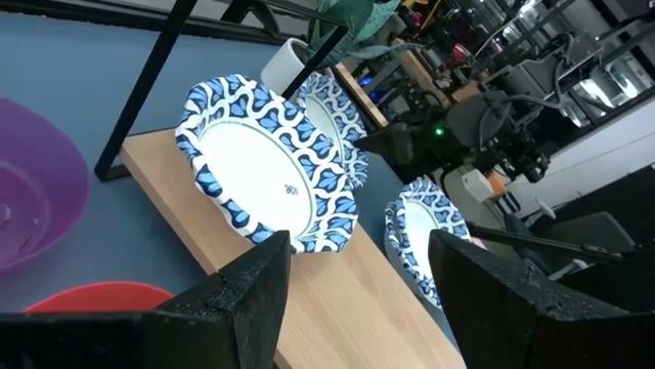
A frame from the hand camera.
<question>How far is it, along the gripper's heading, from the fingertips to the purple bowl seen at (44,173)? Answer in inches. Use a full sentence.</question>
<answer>To be level with the purple bowl seen at (44,173), the gripper must still advance 4.9 in.</answer>
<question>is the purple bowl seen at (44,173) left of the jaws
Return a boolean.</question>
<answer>true</answer>
